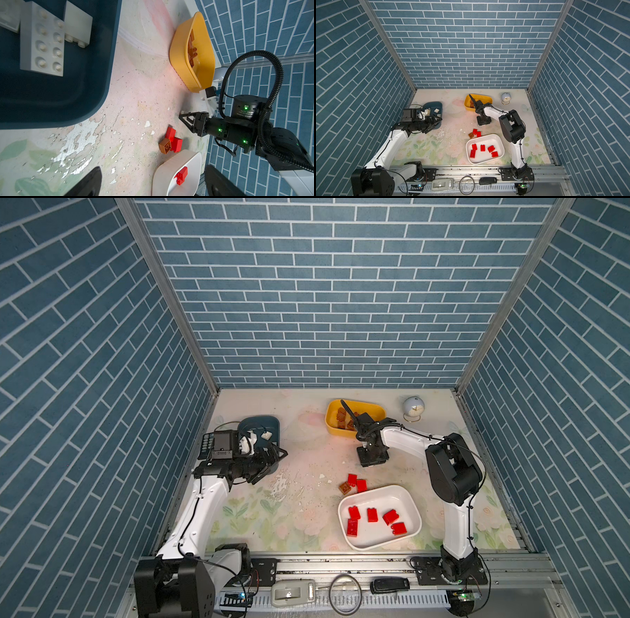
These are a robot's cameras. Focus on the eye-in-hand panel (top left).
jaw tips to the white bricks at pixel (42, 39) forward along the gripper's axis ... 8 cm
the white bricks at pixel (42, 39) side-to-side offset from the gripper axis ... 12 cm to the left
